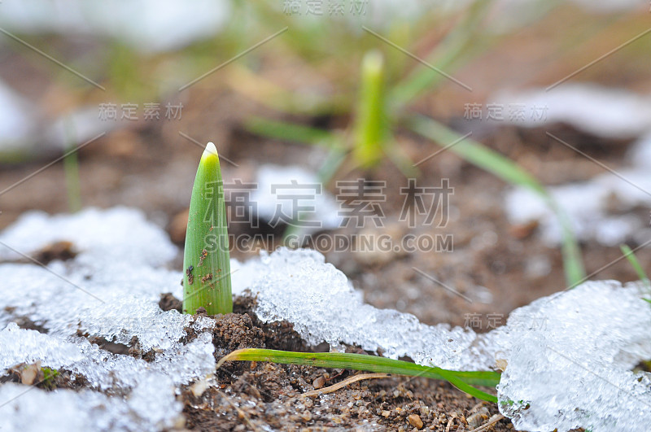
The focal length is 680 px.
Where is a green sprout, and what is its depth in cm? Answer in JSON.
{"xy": [373, 365], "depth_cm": 18.4}
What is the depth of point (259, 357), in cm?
18.0
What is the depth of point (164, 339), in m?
0.18
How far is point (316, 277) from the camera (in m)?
0.20
